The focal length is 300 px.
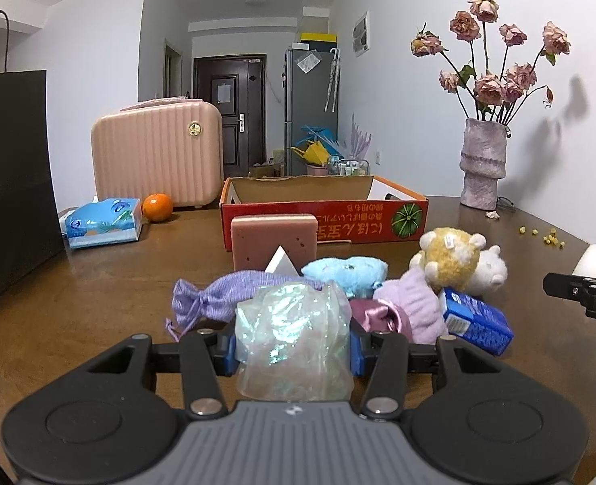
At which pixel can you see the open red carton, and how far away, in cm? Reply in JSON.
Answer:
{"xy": [325, 221], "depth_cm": 42.9}

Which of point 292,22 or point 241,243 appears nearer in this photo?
point 241,243

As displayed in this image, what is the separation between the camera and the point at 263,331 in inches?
4.54

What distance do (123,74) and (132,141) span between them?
7.936ft

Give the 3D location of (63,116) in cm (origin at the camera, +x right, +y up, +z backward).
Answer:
(-234.5, 127.2, -213.2)

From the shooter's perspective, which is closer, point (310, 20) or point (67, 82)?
point (67, 82)

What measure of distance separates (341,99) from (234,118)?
2.258m

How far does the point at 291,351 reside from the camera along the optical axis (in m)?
0.111

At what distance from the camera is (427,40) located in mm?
461

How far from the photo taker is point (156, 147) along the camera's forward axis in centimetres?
56.0

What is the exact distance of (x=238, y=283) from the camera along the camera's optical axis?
0.252m

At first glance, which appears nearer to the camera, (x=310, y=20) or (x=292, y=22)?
(x=310, y=20)

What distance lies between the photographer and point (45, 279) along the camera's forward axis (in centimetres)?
32.3

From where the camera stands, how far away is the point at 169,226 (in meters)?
0.531

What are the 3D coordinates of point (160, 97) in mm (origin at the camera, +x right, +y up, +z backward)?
(-1562, 1661, -2911)

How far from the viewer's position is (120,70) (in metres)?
2.100

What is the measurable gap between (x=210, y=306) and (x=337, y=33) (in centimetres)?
343.3

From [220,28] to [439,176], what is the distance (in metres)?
4.151
